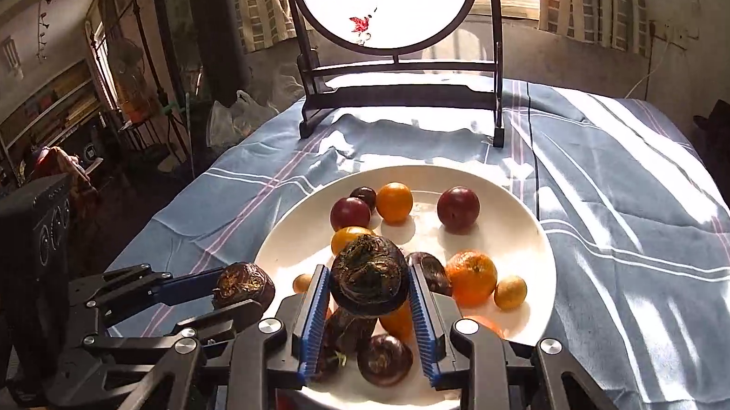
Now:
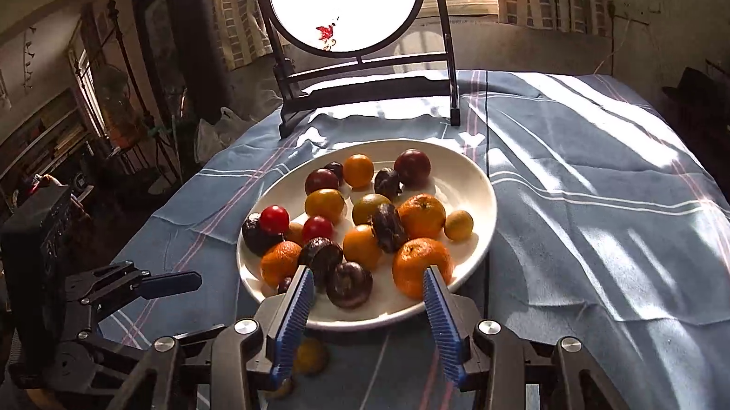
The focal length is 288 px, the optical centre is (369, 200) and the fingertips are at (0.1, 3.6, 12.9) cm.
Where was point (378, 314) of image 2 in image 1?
[412, 399]
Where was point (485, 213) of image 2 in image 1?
[539, 277]
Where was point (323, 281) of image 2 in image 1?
[354, 348]
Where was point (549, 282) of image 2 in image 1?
[593, 362]
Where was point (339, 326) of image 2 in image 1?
out of view
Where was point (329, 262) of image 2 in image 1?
[363, 329]
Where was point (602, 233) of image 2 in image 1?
[644, 301]
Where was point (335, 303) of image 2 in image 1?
[367, 378]
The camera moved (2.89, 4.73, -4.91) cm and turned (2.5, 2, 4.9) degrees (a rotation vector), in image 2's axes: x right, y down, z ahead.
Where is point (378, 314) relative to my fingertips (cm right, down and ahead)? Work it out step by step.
Match in image 1: (412, 399)
Lens distortion: too large to triangulate
Estimated depth ~ 20.2 cm
Right of the camera ~ 0.6 cm
Down from the camera ~ 8.5 cm
From the fingertips = (right, down, depth) - fingertips = (0.6, 8.5, 20.2) - (0.1, 3.6, 12.9) = (0.5, 4.9, 7.3) cm
Would the fingertips close on that exact spot? no
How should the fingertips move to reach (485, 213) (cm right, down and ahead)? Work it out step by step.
Match in image 1: (539, 277)
Lens distortion: too large to triangulate
Estimated depth ~ 23.7 cm
Right of the camera ~ 10.1 cm
Down from the camera ~ 1.1 cm
From the fingertips = (right, down, depth) - fingertips = (10.1, 1.1, 23.7) - (0.1, 3.6, 12.9) = (10.0, -2.5, 10.8) cm
Would the fingertips close on that exact spot? no
